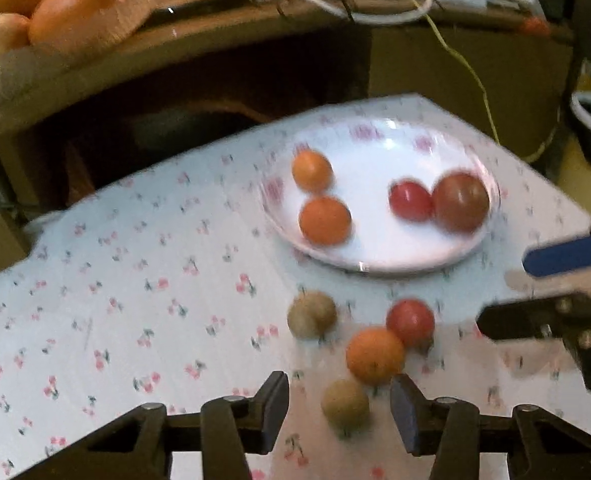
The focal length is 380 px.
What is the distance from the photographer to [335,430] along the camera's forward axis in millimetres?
178

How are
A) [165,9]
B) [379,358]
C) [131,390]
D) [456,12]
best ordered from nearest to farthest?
[379,358]
[131,390]
[165,9]
[456,12]

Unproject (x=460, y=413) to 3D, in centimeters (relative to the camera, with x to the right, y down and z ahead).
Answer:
(4.2, 4.4, 8.3)

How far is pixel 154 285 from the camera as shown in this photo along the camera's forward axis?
0.259 meters

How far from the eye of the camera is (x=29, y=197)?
1.043 feet

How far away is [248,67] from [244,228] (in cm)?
27.9

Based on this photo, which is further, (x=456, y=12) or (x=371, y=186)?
(x=456, y=12)

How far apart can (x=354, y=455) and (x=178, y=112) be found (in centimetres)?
37.5

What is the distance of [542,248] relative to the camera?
0.535 ft

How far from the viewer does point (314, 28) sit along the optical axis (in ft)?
1.142

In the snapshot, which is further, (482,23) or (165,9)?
(482,23)

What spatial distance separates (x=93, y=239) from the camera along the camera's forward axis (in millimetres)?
303

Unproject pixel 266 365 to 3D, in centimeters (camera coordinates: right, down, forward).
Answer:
(-1.8, 7.2, 20.9)

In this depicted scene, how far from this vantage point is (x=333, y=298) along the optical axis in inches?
9.36

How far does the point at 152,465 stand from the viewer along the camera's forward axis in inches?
2.39

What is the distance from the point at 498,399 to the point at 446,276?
9.3cm

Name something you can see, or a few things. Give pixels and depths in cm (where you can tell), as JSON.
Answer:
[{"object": "red tomato", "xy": [410, 322], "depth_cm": 19.5}, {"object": "white plate", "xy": [377, 259]}, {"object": "cherry-print cloth", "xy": [110, 297], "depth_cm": 25.5}, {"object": "small greenish-brown fruit", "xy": [346, 403], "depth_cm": 16.9}]

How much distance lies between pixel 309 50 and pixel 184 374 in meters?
0.459
